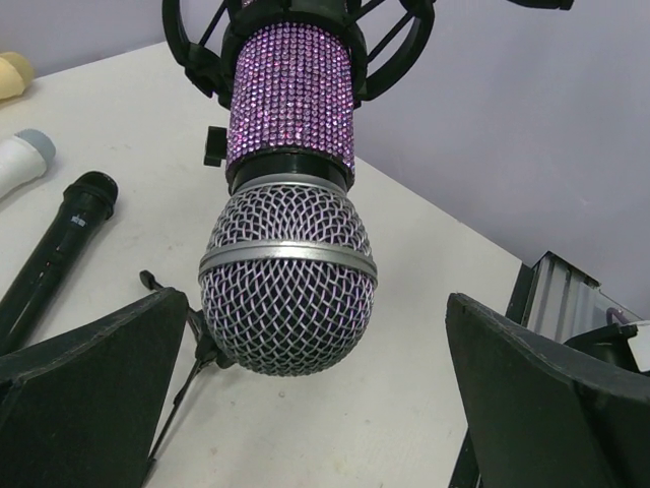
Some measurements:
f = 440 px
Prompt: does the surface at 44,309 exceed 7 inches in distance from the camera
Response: yes

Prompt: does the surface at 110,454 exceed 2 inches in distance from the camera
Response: yes

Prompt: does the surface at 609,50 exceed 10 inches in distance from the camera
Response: yes

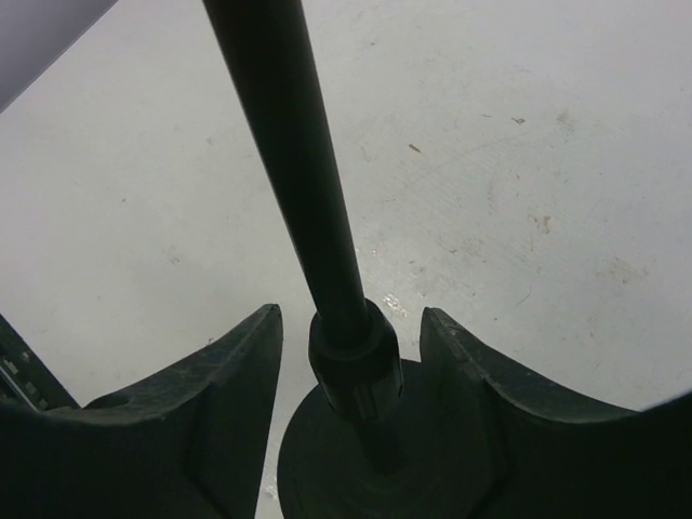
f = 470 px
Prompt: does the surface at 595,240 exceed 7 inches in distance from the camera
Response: yes

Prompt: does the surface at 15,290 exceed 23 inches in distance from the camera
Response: no

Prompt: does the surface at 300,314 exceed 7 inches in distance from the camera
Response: yes

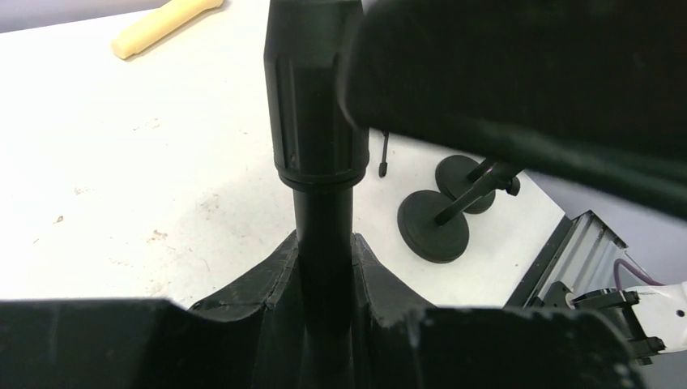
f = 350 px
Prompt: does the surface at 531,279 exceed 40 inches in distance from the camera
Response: no

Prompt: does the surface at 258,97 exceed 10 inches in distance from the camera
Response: yes

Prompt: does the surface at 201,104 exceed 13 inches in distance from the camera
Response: yes

